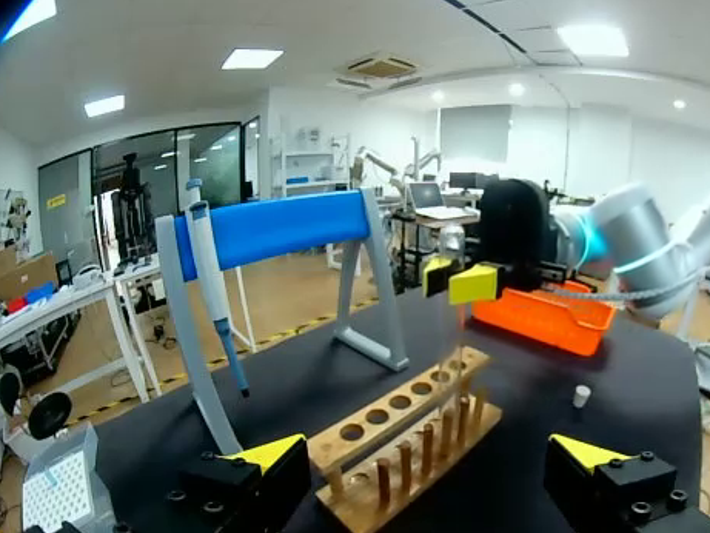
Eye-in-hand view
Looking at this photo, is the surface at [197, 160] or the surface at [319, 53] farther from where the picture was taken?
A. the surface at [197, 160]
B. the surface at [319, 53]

A

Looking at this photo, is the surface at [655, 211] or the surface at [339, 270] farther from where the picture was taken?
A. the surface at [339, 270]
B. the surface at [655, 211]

A

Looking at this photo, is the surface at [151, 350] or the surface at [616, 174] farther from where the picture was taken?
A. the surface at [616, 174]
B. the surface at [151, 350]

A

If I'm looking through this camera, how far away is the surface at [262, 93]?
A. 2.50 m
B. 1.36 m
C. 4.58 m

C

